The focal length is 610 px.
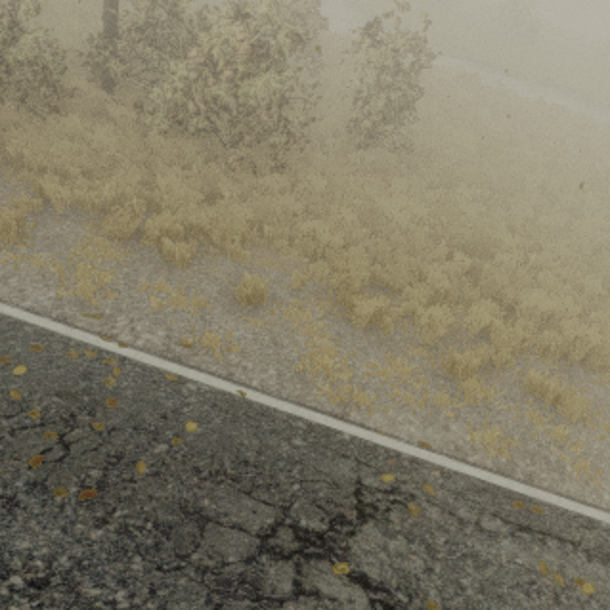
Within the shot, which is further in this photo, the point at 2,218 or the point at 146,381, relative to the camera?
the point at 2,218

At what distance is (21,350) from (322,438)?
11.2 ft

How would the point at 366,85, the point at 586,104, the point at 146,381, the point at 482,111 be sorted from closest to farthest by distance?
the point at 146,381 < the point at 366,85 < the point at 482,111 < the point at 586,104

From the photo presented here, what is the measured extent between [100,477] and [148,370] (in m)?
1.65

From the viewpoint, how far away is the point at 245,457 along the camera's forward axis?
250 inches

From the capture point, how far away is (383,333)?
350 inches

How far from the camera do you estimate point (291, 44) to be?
12229 millimetres

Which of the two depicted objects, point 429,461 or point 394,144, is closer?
point 429,461

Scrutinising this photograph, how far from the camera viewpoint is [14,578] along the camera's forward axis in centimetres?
499

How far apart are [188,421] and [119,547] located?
1.62m

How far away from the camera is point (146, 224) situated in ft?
32.1

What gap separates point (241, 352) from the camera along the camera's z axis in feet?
26.5

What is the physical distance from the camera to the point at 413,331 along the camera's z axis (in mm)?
9057

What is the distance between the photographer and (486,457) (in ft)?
22.9

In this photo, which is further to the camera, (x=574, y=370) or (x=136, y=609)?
(x=574, y=370)

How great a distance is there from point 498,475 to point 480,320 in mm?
3320

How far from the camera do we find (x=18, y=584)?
4.96 metres

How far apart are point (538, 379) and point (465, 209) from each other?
5331mm

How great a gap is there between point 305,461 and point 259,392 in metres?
1.19

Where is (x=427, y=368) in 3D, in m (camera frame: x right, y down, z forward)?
(1.74, 0.89, 8.36)

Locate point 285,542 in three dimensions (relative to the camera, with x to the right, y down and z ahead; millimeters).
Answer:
(-157, 2178, 5514)

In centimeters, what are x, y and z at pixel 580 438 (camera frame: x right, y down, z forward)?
(367, 178, 755)

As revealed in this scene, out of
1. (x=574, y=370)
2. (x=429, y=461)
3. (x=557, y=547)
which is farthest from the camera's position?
(x=574, y=370)
